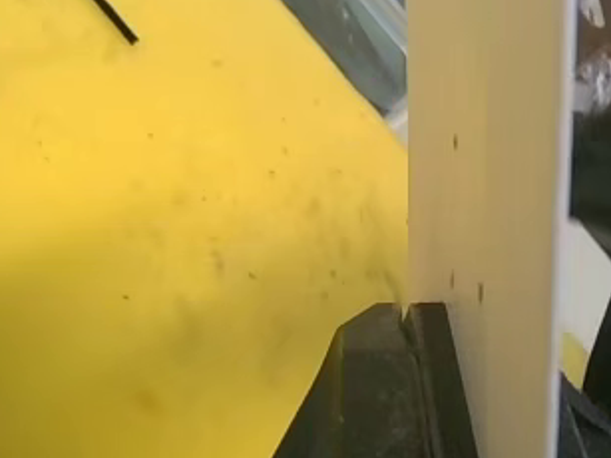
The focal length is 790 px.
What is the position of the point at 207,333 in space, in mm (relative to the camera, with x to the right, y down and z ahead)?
(-28, 31, 233)

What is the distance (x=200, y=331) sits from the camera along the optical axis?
0.757 ft

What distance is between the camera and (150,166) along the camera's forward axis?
26.4 cm

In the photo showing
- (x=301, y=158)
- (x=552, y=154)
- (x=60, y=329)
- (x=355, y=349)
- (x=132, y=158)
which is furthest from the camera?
(x=301, y=158)

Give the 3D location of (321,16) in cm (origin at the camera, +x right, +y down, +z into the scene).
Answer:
(1.0, -11.7, 44.4)

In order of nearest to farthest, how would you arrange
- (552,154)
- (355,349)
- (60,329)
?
1. (552,154)
2. (355,349)
3. (60,329)

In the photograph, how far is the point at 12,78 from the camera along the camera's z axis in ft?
0.802

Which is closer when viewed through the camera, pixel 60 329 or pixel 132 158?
pixel 60 329

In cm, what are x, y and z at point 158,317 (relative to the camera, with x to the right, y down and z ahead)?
(-4.1, 2.5, 22.3)

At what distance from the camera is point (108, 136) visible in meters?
0.258

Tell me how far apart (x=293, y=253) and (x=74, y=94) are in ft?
0.301

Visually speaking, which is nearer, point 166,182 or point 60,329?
point 60,329

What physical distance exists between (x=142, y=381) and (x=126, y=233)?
0.050 metres

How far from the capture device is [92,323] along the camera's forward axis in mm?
206

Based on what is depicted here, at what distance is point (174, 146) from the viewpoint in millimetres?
280

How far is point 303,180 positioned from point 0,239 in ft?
0.482

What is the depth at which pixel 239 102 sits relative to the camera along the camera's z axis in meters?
0.331

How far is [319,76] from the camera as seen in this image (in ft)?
1.348

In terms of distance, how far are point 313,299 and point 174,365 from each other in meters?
0.075

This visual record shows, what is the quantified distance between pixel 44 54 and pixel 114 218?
0.065 meters

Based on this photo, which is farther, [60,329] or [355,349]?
[60,329]

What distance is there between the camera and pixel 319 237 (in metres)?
0.307

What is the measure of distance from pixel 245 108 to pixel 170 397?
156mm
